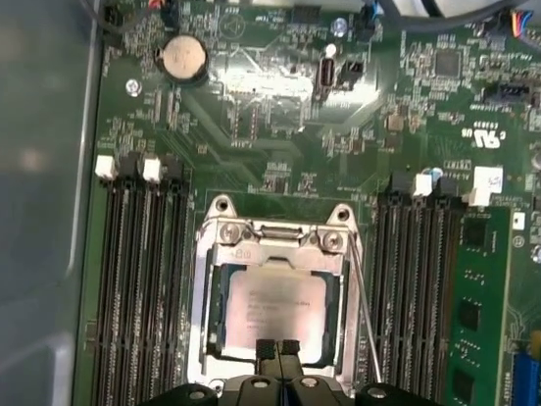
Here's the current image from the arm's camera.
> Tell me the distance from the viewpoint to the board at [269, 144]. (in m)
About 0.181 metres.
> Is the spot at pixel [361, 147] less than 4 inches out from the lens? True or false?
False.
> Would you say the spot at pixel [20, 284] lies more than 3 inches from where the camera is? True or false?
True.
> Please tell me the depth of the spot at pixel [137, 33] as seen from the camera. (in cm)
About 18.2 centimetres.
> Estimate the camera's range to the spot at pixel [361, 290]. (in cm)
About 17.7 centimetres.
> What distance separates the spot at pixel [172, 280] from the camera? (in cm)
About 17.6 centimetres.
